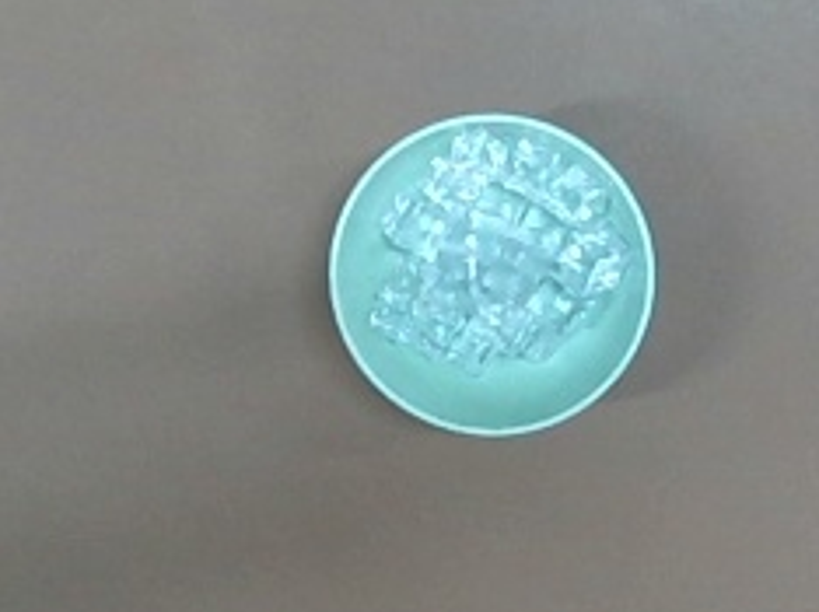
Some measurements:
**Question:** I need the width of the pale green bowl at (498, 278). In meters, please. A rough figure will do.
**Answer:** The estimated width of the pale green bowl at (498, 278) is 0.14 m.

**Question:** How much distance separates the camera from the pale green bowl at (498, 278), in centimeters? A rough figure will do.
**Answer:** Seen from the camera, the pale green bowl at (498, 278) lies at a depth of 59 cm.

